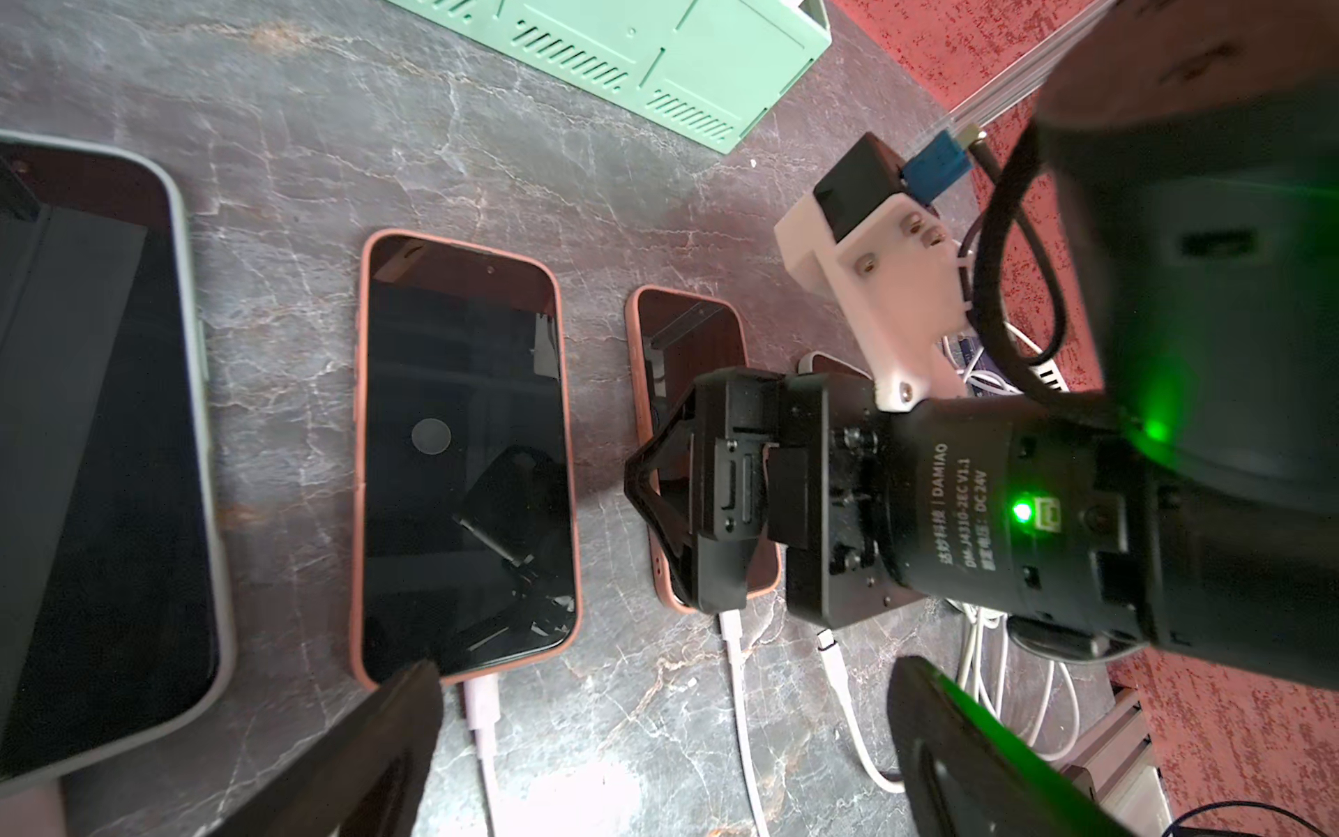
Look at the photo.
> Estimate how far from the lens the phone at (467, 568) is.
0.162 m
